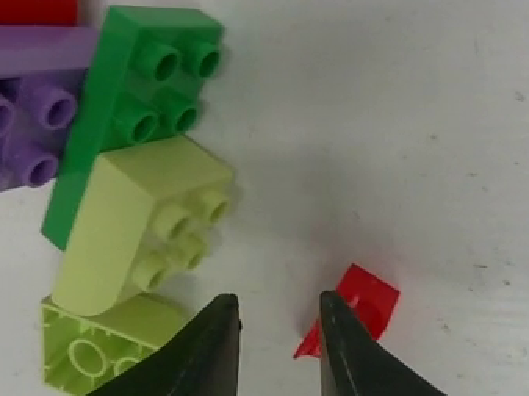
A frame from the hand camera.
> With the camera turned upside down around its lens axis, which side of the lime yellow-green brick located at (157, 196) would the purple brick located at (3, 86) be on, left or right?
Right.
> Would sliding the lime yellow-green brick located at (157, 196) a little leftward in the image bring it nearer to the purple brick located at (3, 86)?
Yes.
